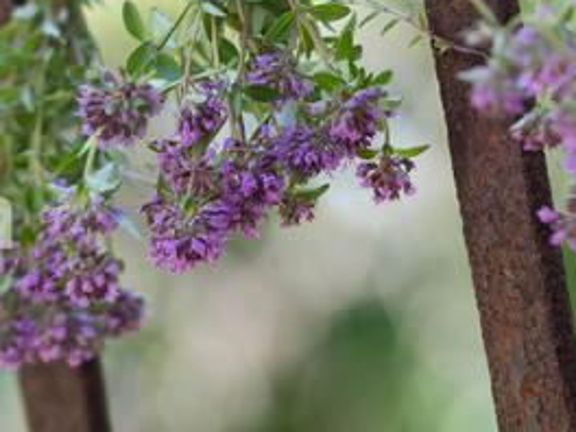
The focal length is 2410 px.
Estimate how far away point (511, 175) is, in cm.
70.6
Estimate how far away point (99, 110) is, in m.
0.719
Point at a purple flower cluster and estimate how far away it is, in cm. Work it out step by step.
Location: (260, 166)
Opposite edges: (147, 217), (387, 112)
Apparent size = sqrt((387 - 147)**2 + (217 - 112)**2) = 262 px
True size ~ 7.6 cm
Depth = focal length * true size / apparent size = 2410 * 7.6 / 262 = 69.9 cm
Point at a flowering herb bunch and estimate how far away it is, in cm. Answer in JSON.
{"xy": [254, 62], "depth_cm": 72.8}
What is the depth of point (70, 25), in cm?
82.1
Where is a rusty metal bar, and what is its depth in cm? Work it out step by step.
Location: (66, 400)
Opposite edges: (20, 385), (108, 413)
Apparent size = sqrt((108 - 20)**2 + (413 - 385)**2) = 92 px
True size ~ 3.3 cm
Depth = focal length * true size / apparent size = 2410 * 3.3 / 92 = 86.4 cm
